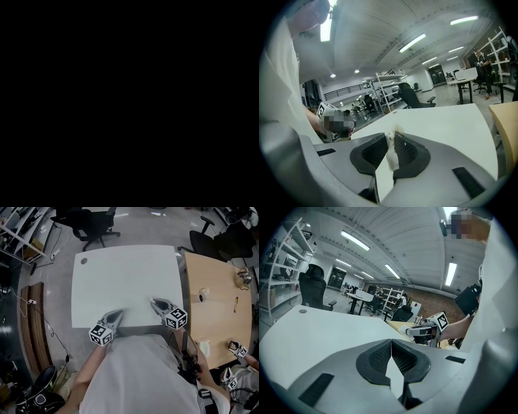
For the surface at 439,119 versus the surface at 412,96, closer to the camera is the surface at 439,119.
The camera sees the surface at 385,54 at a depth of 90.4 inches.
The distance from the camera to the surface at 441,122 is 10.0 inches.
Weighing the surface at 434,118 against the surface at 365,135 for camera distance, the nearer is the surface at 434,118.
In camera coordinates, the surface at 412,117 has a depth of 17.9 inches.
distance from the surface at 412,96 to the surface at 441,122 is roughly 31.7 inches
